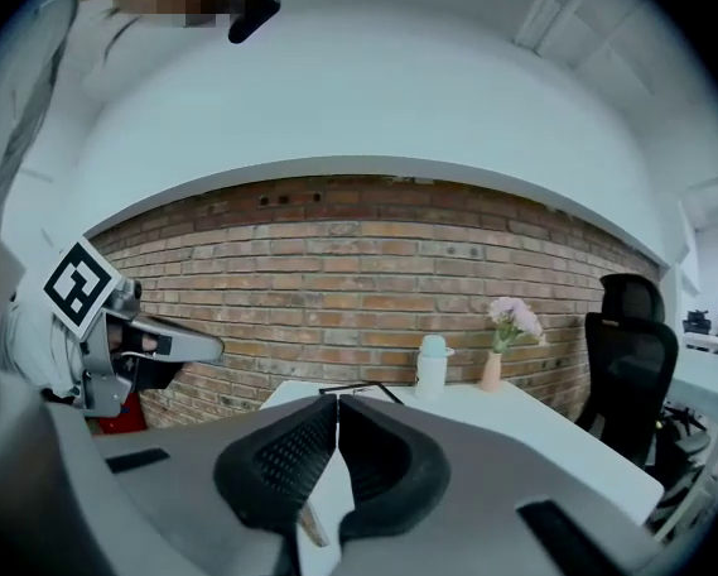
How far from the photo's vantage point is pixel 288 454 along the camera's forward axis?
0.061m

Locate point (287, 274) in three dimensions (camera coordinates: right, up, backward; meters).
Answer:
(-0.232, 0.044, -0.590)

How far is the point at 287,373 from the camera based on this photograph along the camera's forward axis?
579mm

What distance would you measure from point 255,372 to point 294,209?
582mm

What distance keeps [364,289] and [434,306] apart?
0.231m

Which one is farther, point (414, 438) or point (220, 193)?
point (220, 193)

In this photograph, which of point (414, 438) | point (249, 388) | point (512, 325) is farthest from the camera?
point (249, 388)

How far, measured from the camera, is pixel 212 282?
1.925 ft

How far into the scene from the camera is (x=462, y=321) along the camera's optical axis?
588 mm

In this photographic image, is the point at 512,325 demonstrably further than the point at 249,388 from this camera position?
No

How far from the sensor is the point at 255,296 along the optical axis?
1.925 ft

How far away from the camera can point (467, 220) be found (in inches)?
23.56

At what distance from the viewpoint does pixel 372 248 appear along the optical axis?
0.595 metres

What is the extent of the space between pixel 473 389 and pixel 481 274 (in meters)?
0.374

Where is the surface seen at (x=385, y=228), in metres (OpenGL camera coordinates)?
(0.086, 0.191, -0.597)

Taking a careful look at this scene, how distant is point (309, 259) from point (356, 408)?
54.9 centimetres

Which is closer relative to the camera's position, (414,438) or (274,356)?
(414,438)

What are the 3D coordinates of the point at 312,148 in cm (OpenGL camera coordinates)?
(-12.3, 39.1, -45.9)

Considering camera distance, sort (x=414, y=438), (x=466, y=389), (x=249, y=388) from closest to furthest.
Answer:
(x=414, y=438) < (x=466, y=389) < (x=249, y=388)

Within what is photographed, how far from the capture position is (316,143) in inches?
18.07

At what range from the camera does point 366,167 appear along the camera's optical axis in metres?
0.519

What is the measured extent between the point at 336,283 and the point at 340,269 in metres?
0.045

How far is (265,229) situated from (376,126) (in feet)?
1.552
